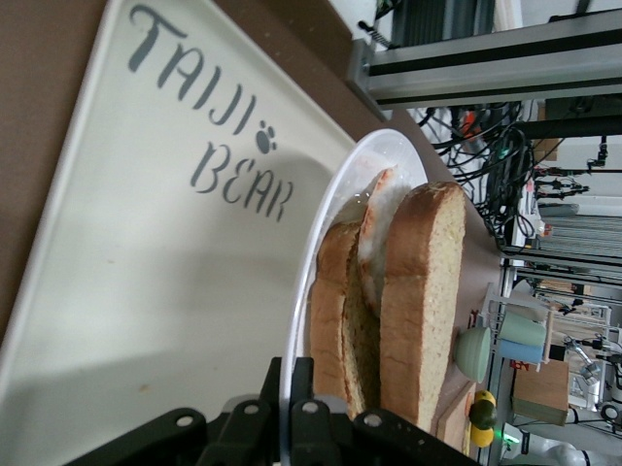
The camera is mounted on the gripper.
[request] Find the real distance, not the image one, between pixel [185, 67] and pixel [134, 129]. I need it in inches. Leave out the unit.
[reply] 1.7
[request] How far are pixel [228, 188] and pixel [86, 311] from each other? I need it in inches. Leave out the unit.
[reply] 3.9
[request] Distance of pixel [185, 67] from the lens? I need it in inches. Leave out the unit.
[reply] 7.4
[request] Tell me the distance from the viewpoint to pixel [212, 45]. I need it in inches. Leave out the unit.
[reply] 7.9
